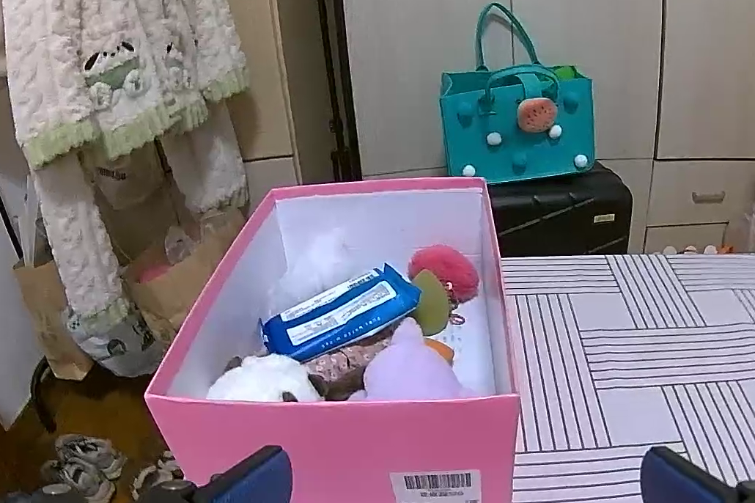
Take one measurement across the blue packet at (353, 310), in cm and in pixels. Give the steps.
True span ≈ 12.3 cm
Edge pixels: (268, 349), (412, 284)
Span in pixels = √((412 − 268)² + (349 − 284)²) = 158 px
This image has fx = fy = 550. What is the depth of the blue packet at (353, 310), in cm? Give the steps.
Distance = focal length × true span ÷ span in pixels = 550 × 12.3 ÷ 158 = 42.8 cm
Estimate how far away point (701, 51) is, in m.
1.064
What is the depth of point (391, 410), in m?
0.256
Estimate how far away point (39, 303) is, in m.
1.070
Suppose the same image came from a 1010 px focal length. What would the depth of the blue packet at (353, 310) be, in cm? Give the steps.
Distance = focal length × true span ÷ span in pixels = 1010 × 12.3 ÷ 158 = 78.6 cm
